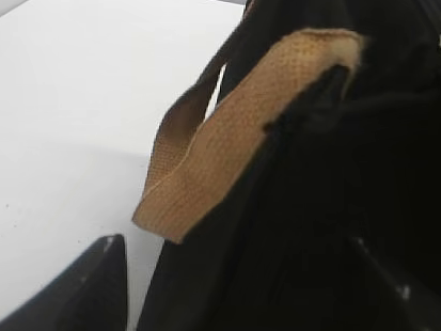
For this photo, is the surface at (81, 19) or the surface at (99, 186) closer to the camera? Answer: the surface at (99, 186)
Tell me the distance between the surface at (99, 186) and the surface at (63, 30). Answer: 25.9 cm
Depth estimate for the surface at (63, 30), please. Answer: 53.8 cm
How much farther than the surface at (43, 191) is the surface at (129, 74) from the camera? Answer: 13.3 cm
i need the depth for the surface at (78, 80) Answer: 45.7 cm
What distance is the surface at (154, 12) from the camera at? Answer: 59.3 cm
